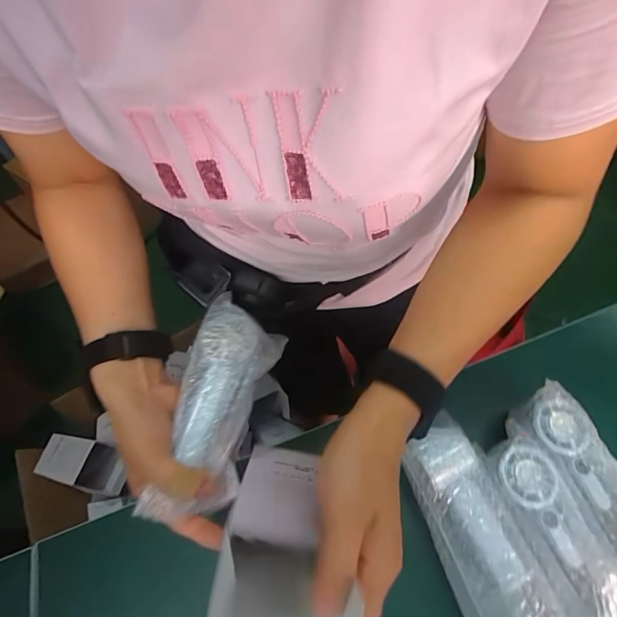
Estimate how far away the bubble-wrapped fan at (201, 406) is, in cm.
35.0
